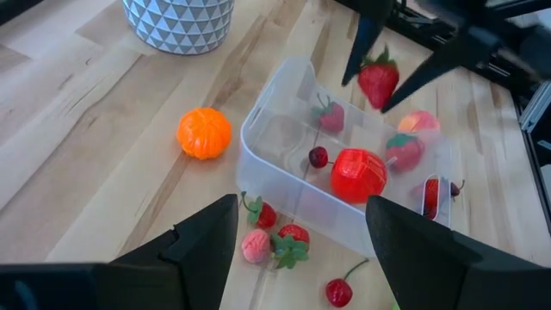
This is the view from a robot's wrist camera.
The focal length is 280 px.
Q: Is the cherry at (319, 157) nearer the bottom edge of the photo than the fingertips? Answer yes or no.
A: no
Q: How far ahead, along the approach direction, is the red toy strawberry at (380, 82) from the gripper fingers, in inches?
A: 5.2 in
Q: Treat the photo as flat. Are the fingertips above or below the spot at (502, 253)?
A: above
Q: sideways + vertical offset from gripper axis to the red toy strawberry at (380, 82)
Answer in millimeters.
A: right 71 mm and up 37 mm
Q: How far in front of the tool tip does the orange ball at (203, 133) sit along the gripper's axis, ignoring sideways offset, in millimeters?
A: 159 mm
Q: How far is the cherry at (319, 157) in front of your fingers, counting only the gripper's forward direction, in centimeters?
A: 19.7 cm
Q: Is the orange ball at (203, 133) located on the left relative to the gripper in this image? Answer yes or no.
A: yes
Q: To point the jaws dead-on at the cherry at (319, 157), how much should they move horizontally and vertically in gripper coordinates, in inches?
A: right 1.4 in and down 1.9 in
